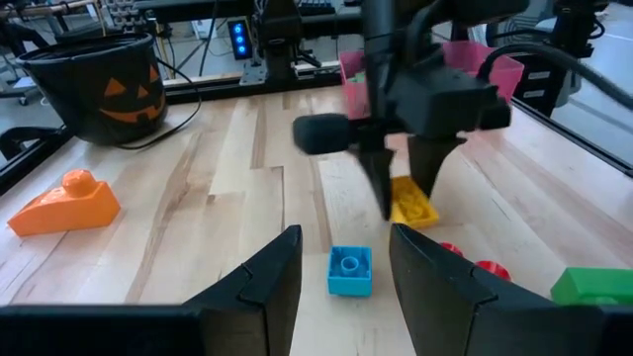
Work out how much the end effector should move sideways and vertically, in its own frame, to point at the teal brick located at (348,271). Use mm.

It's 11 mm right and 86 mm down.

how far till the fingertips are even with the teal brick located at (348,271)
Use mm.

It's 100 mm.

